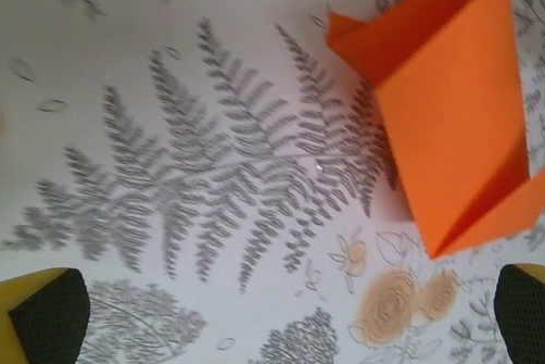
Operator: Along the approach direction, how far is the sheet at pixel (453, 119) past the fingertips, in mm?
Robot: 83
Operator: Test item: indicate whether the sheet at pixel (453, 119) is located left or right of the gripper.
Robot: right
